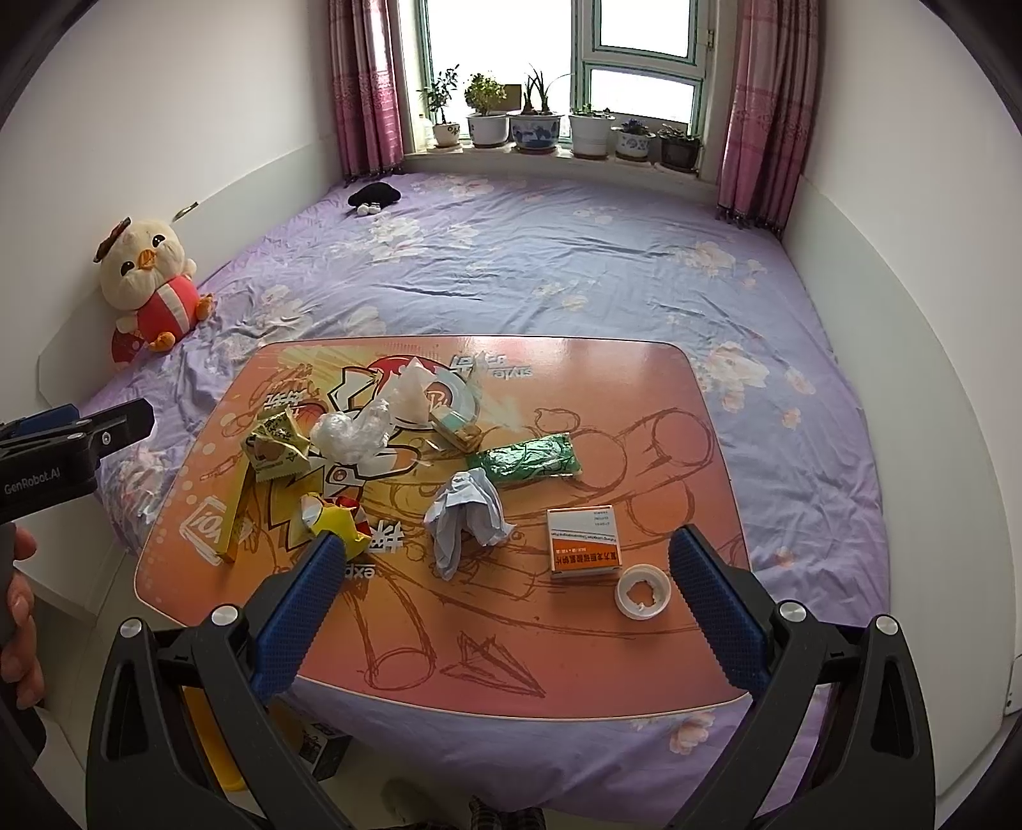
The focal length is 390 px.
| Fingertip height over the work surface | 15.0 centimeters |
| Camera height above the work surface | 27.1 centimeters |
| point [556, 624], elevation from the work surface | 0.0 centimeters |
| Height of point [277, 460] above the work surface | 2.7 centimeters |
